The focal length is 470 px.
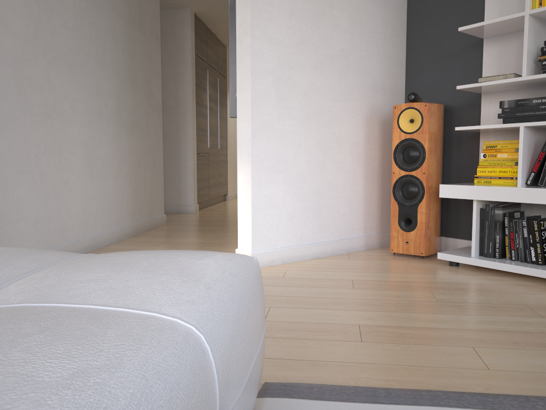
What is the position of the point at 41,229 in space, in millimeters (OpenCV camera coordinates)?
(-1394, 149, 2845)

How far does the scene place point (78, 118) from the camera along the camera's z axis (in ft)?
10.6

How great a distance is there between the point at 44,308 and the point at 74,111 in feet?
9.26

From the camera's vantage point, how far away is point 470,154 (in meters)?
3.21

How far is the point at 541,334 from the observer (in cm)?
174

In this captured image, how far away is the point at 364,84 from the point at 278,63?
78cm

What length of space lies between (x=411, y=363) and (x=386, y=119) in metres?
2.33

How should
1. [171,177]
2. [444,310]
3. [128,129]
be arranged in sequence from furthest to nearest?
1. [171,177]
2. [128,129]
3. [444,310]

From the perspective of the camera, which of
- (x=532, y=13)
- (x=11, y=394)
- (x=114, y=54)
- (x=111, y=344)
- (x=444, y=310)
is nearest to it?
(x=11, y=394)

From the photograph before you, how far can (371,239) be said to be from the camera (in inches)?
136

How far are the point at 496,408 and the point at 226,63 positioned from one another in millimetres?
7190

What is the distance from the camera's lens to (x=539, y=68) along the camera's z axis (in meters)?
2.69

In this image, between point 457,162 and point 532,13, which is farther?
point 457,162

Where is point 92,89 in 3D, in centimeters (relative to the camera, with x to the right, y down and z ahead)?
(-131, -84, 343)

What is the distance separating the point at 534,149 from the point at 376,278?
1188mm

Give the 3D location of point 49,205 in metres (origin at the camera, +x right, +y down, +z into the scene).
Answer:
(-1.38, 0.00, 2.93)

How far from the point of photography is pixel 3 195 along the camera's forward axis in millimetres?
2519

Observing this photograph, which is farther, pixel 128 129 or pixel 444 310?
pixel 128 129

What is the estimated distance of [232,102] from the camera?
9.59 feet

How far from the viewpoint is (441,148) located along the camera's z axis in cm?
315

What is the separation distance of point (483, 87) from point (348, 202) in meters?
1.11

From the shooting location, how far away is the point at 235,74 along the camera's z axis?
114 inches

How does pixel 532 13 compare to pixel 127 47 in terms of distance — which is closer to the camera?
pixel 532 13
